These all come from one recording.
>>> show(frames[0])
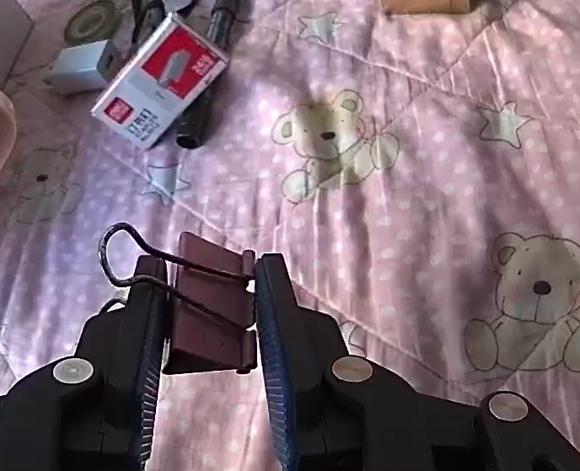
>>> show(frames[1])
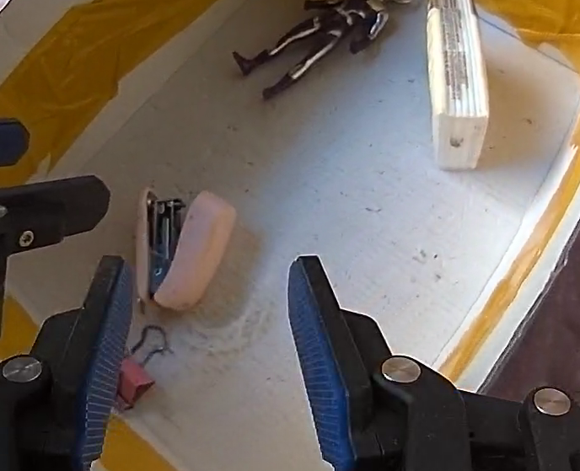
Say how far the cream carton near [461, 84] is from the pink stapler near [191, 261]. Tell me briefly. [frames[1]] Just about 5.8 in.
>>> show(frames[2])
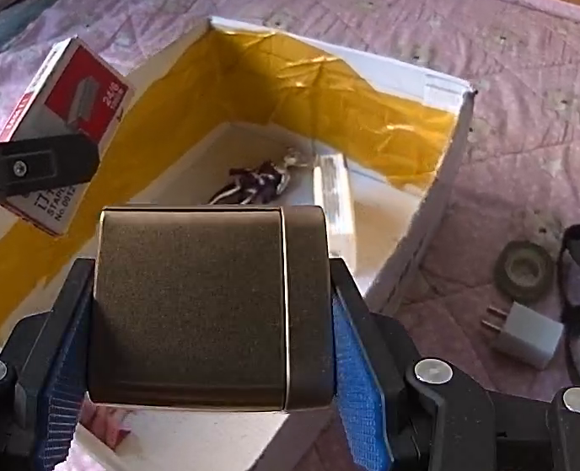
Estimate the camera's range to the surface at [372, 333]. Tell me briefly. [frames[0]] The surface at [372, 333] sits about 7.9 in away.
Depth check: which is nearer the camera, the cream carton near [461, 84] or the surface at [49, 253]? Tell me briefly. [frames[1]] Pretty sure it's the cream carton near [461, 84].
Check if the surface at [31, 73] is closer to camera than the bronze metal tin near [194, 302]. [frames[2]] no
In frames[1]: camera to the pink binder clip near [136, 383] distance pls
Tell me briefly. The depth is 9.2 in.
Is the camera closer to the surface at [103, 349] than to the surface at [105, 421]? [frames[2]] yes
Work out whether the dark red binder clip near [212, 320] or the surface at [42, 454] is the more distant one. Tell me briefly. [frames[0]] The dark red binder clip near [212, 320] is farther.
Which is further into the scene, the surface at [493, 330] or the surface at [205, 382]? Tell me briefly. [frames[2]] The surface at [493, 330] is the farther one.
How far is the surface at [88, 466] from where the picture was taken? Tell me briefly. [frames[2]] 11.6 in, roughly.
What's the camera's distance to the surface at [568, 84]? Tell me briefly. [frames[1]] The depth is 10.4 in.
